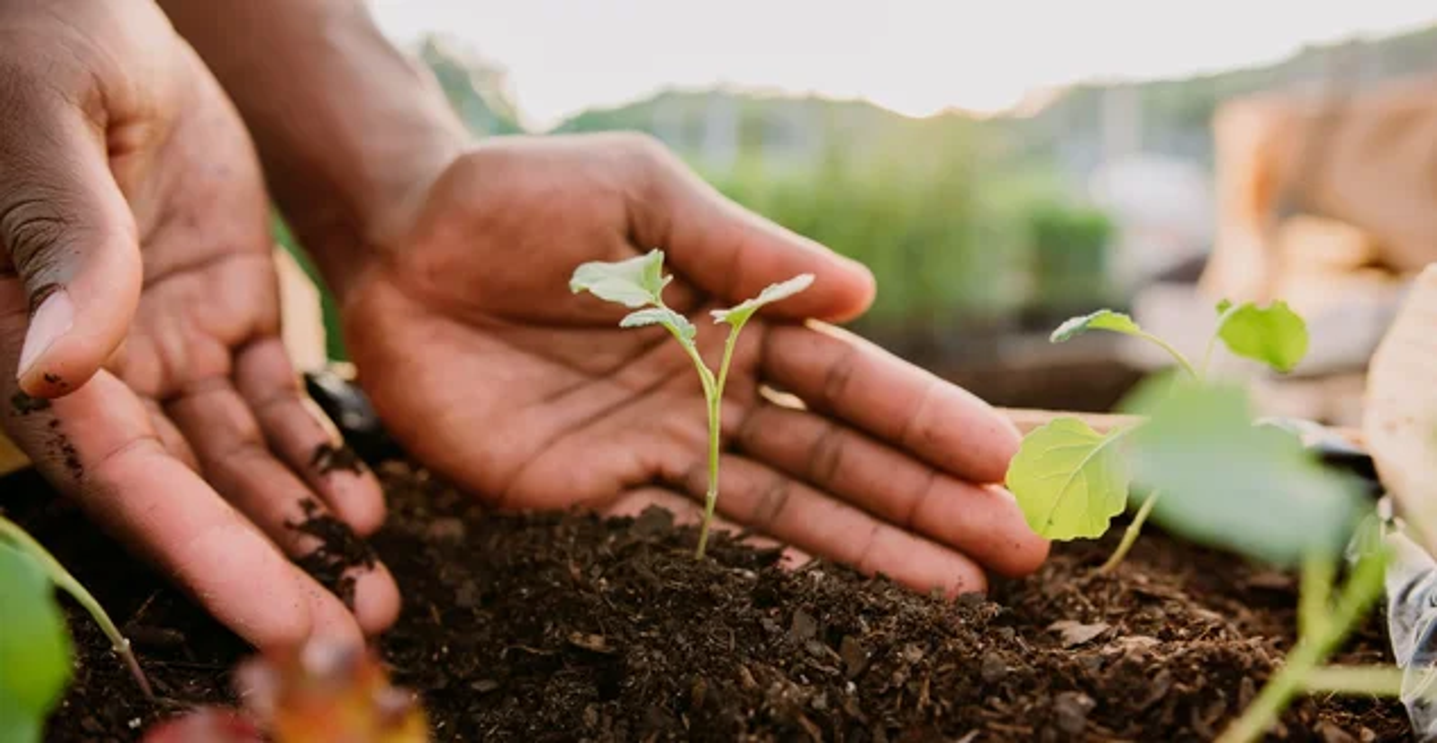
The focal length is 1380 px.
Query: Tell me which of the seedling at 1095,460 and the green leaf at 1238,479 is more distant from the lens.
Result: the seedling
